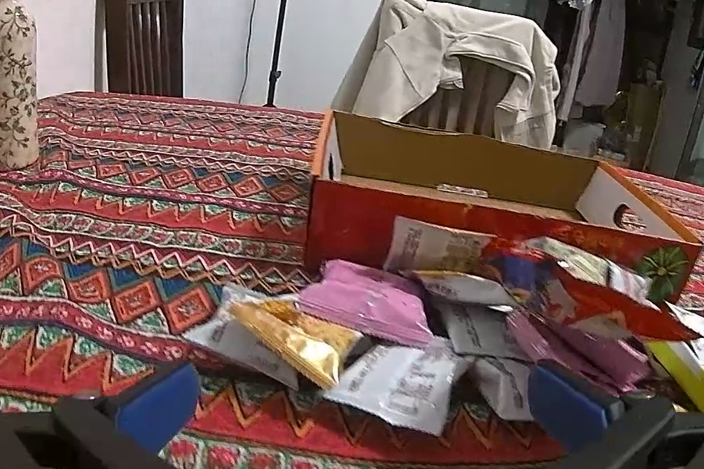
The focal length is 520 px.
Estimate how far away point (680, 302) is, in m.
0.42
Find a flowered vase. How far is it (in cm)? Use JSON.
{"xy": [4, 35], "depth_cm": 38.3}
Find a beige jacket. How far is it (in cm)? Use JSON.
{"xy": [412, 50], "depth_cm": 126.5}
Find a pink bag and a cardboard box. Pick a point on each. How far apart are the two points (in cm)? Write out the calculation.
Pink bag: pixel (381, 304), depth: about 29.2 cm
Cardboard box: pixel (570, 195), depth: about 58.6 cm
Offset in the image plane: about 25.2 cm
Depth offset = 58.6 - 29.2 = 29.4 cm
Total distance = sqrt(offset in the image plane^2 + depth offset^2) = sqrt(25.2^2 + 29.4^2) = 38.7 cm
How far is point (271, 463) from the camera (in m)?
0.21
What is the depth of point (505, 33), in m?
1.26
